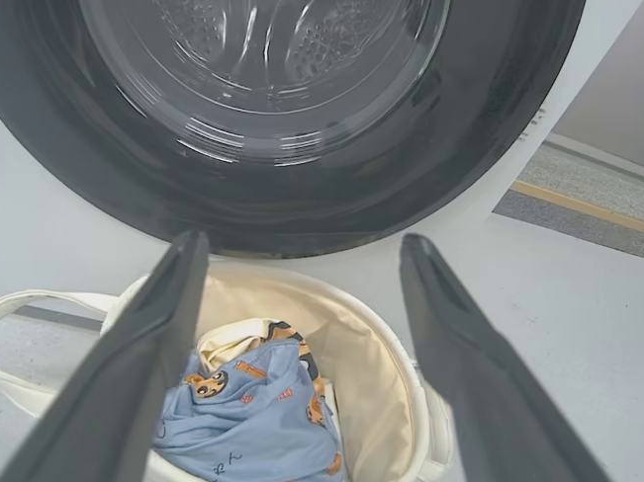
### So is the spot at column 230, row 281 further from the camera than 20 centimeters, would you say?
Yes

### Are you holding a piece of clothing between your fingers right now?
No, they're empty.

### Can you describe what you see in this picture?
Two dark gripper fingers are above a cream-coloured basket holding blue patterned fabric and other cloth, in front of a white machine with a round, dark-rimmed glass door.

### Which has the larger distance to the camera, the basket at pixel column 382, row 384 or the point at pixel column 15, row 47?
The basket

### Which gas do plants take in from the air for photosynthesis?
Carbon dioxide

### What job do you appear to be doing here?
I seem to be handling laundry at a washing machine.

